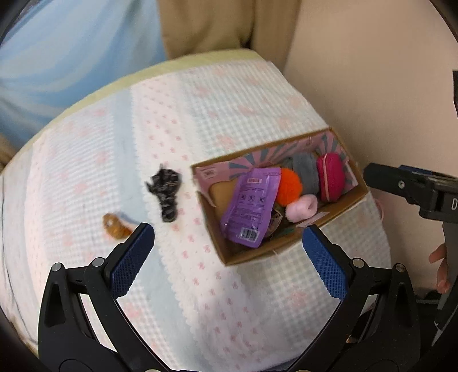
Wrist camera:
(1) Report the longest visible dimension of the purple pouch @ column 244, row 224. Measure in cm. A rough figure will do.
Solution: approx. 14 cm
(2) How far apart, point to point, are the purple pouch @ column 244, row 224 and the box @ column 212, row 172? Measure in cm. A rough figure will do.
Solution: approx. 10 cm
